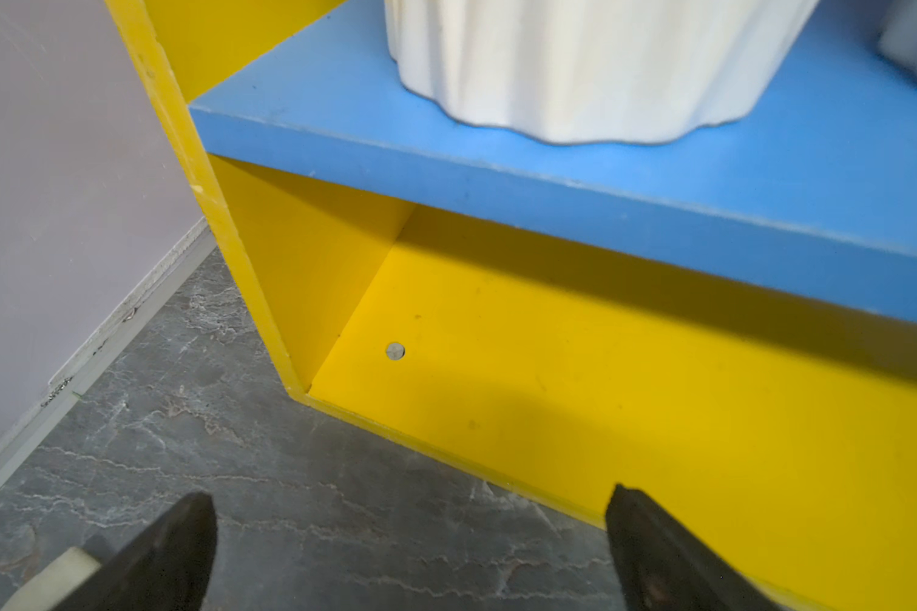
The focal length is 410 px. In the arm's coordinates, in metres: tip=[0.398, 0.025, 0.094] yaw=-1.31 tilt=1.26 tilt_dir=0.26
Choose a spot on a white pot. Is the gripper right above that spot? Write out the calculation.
White pot: pixel (566, 33)
Spot straight below the gripper: (406, 592)
Gap right in the image ≈ 0.030 m
Gap up in the image ≈ 0.045 m
Image right, in the arm's axes = (cos(yaw), sin(yaw)) = (cos(-1.31), sin(-1.31)) = (0.258, -0.966)
Image up, in the arm's axes = (-sin(yaw), cos(yaw)) = (0.966, 0.258)
Move = gap right * image right + gap up * image up = 0.030 * (0.258, -0.966) + 0.045 * (0.966, 0.258) = (0.051, -0.017) m
Target = tip + move = (0.398, 0.025) + (0.051, -0.017) = (0.449, 0.008) m
Distance to move = sqrt(0.051^2 + (-0.017)^2) = 0.054 m
Lined up (within 0.02 m)? 0.054 >= 0.02, so no
